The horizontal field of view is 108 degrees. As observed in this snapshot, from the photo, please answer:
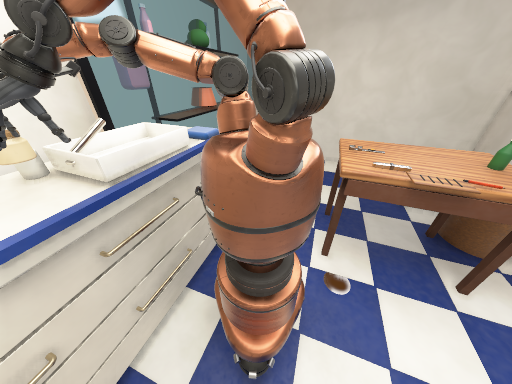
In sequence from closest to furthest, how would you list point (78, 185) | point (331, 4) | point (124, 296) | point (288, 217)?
point (288, 217)
point (78, 185)
point (124, 296)
point (331, 4)

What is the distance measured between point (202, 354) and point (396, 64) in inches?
135.27

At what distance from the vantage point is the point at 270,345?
0.794 m

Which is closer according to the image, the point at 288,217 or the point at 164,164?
the point at 288,217

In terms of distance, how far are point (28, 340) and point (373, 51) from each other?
11.549 ft

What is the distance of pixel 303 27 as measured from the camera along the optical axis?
243.5cm

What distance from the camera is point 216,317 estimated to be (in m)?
1.112

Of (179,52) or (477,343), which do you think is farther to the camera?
(477,343)

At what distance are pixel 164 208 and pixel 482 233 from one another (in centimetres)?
225.3

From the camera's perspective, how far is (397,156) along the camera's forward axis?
4.098ft

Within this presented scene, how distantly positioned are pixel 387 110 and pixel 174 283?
3.196 metres

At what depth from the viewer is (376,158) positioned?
121.6 cm

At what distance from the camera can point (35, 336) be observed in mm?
531

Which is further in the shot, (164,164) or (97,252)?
(164,164)

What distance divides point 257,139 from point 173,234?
33.48 inches

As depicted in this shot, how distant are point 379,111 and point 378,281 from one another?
92.21 inches

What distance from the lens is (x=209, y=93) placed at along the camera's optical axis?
70.69 inches

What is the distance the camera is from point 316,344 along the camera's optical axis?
1.004m

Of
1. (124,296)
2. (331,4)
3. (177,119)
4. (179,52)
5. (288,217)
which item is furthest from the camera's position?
(331,4)

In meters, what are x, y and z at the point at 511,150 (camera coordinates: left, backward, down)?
(-1.396, -1.013, -0.227)

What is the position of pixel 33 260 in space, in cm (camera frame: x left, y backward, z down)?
(55.6, -46.3, 17.1)

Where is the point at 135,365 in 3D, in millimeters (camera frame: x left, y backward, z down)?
(602, -927, 867)

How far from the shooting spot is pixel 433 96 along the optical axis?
2333 millimetres
